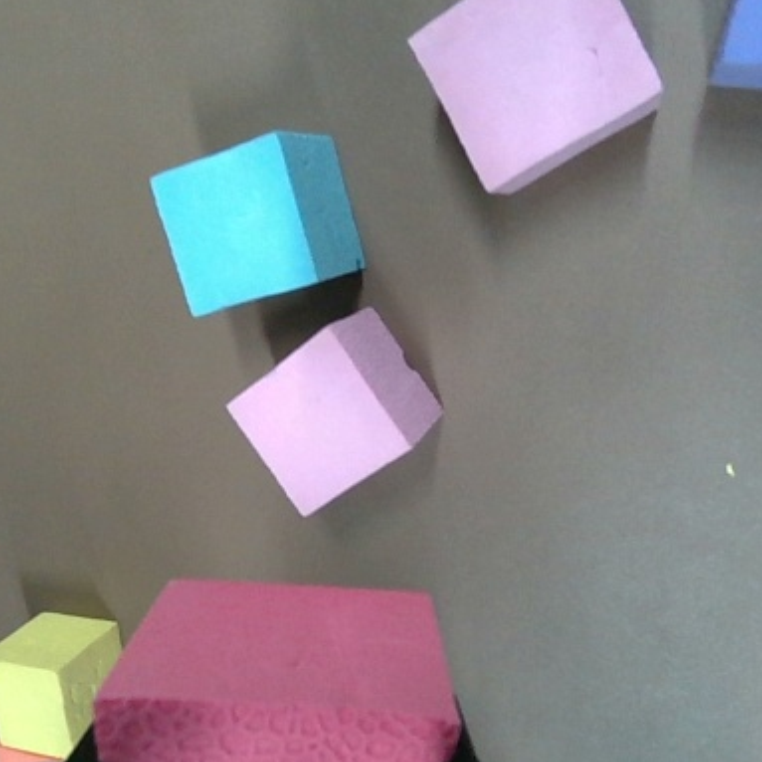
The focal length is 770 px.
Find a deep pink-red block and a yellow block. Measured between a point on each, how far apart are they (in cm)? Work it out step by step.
Deep pink-red block: at (279, 721), depth ≈ 12.5 cm
Yellow block: at (44, 673), depth ≈ 43.4 cm
Gap in the image plane ≈ 17.2 cm
Depth gap = 43.4 - 12.5 = 30.9 cm
Total distance = √(gap in the image plane² + depth gap²) = √(17.2² + 30.9²) = 35.4 cm
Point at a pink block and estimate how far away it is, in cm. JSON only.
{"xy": [536, 64], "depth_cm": 25.1}
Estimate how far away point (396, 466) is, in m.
0.381
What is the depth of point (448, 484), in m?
0.374
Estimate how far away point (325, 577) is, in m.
0.417
